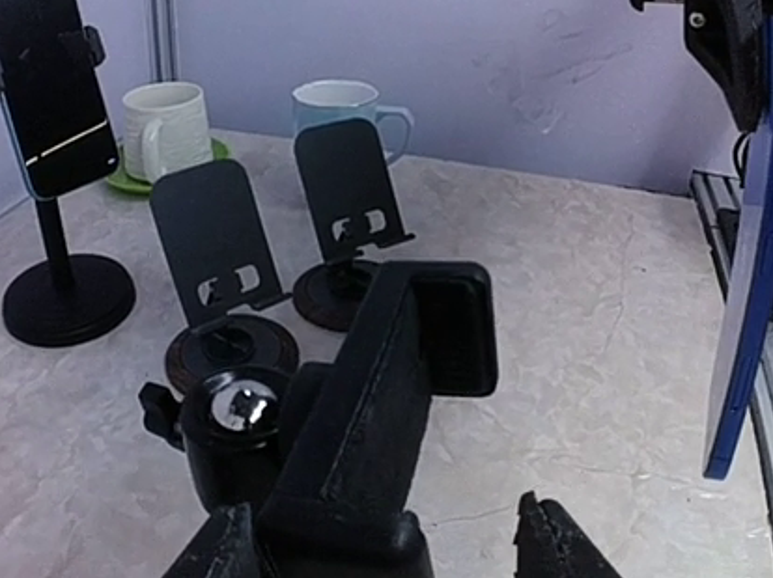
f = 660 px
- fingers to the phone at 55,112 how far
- approx. 36.6 centimeters
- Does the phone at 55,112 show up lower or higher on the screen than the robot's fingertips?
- higher
